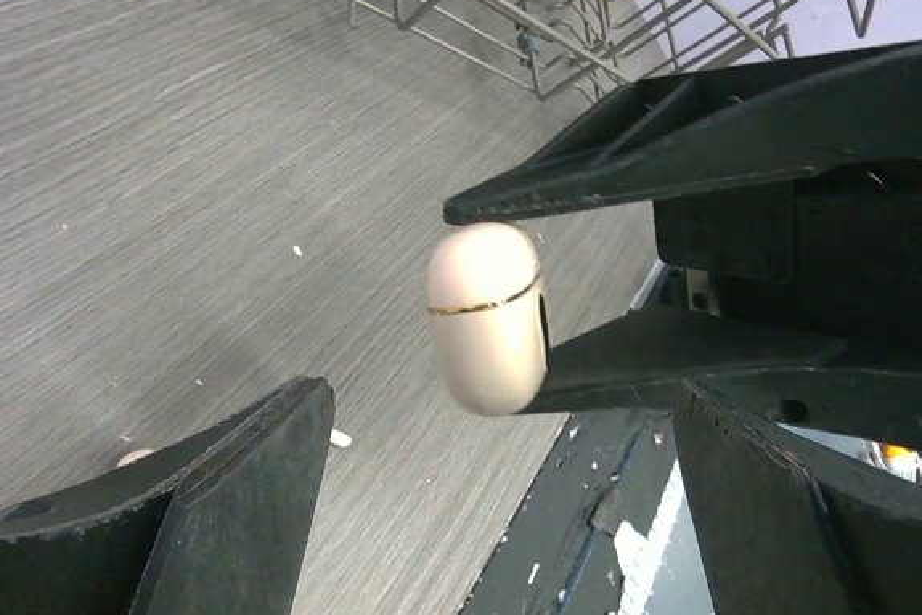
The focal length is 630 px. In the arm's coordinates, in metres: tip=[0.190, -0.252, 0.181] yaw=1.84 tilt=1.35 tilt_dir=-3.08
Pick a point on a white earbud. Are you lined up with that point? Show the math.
White earbud: at (487, 313)
Spot straight below the gripper: (501, 390)
Error right in the picture ≈ -0.017 m
Error up in the picture ≈ 0.010 m
Picture right, in the arm's axes = (cos(yaw), sin(yaw)) = (cos(1.84), sin(1.84)) = (-0.266, 0.964)
Picture up, in the arm's axes = (-sin(yaw), cos(yaw)) = (-0.964, -0.266)
Move = error right × picture right + error up × picture up = -0.017 × (-0.266, 0.964) + 0.010 × (-0.964, -0.266) = (-0.005, -0.019) m
New position = tip + move = (0.190, -0.252) + (-0.005, -0.019) = (0.185, -0.271) m
Distance to move = √((-0.005)² + (-0.019)²) = 0.01965 m
Lined up (within 0.02 m)? 0.01965 < 0.02, so yes
